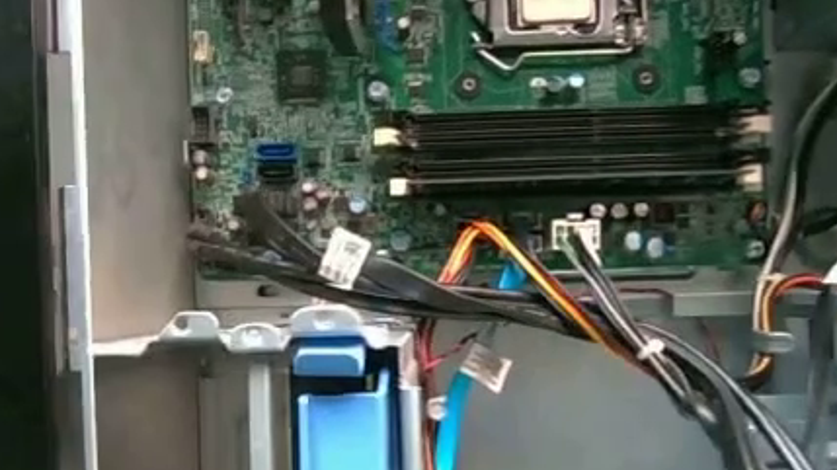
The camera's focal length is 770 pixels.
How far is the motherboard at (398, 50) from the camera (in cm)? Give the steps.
Physical size ≈ 24.3 cm
Edge pixels: (190, 50), (763, 50)
Apparent size = 763 - 190 = 573 px
Distance from the camera = focal length · physical size / apparent size = 770 · 24.3 / 573 = 32.7 cm
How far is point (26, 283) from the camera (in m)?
0.177
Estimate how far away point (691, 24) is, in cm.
32.4
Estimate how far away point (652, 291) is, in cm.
33.4
